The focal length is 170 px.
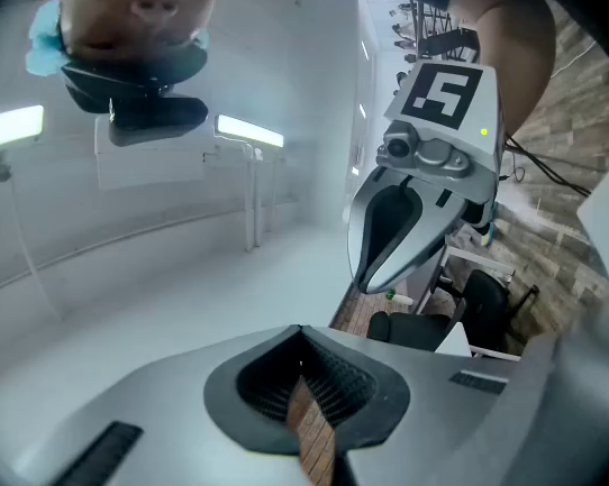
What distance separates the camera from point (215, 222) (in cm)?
183.1

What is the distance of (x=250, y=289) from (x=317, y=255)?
1.07 m

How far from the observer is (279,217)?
2.98 meters

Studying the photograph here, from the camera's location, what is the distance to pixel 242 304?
121.9cm

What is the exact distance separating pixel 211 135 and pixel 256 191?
33.32 inches

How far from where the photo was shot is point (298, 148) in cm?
300.9

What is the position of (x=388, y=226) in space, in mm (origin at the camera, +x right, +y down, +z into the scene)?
(77, -15, 147)

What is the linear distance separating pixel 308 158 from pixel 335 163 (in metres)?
0.52

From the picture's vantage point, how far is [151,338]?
29.52 inches

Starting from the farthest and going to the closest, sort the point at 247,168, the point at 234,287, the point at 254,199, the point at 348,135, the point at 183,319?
1. the point at 348,135
2. the point at 254,199
3. the point at 247,168
4. the point at 234,287
5. the point at 183,319

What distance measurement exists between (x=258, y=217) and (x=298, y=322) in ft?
4.87

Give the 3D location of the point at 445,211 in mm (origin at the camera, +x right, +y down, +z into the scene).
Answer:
(96, -21, 97)

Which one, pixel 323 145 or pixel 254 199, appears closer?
pixel 254 199

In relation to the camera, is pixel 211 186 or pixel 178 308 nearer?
pixel 178 308

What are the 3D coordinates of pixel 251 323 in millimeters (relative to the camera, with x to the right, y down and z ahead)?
(-363, 558, 1067)

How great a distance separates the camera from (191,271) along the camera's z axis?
1.49m

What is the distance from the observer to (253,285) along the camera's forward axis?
146.2 centimetres

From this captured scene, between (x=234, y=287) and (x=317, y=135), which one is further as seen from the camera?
(x=317, y=135)

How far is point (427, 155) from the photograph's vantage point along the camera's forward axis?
0.10m

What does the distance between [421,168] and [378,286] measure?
9.3cm

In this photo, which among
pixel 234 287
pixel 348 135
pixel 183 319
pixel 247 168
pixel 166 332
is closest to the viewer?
pixel 166 332

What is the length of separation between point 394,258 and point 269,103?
307.1cm

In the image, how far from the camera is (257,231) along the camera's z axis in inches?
86.82
